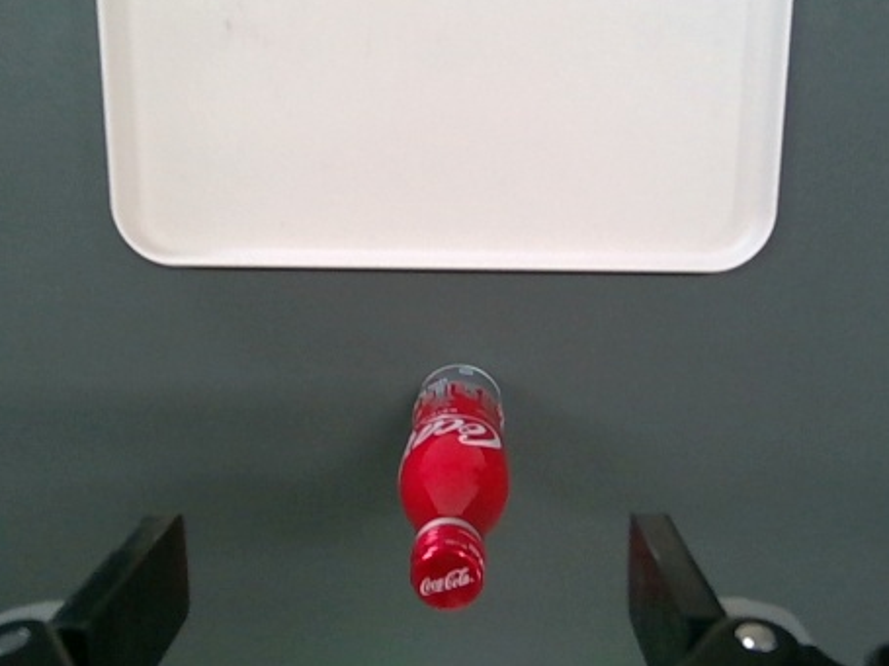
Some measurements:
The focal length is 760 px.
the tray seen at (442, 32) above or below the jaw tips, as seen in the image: above
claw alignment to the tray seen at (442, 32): right by 0.6 cm / up by 14.9 cm
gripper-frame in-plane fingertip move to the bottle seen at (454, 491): right by 1.2 cm / down by 5.9 cm
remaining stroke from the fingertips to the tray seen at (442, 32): 28.1 cm
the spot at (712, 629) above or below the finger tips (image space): below
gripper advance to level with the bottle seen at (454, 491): 15.0 cm
